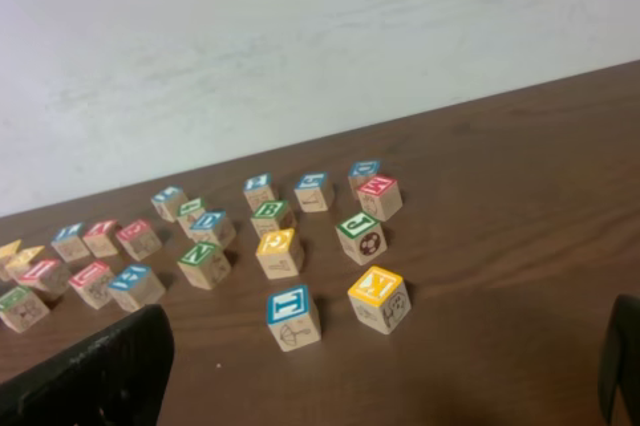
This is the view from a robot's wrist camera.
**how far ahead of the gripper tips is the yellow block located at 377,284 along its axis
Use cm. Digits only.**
17.4

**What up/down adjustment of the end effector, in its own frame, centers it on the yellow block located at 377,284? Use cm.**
11.7 down

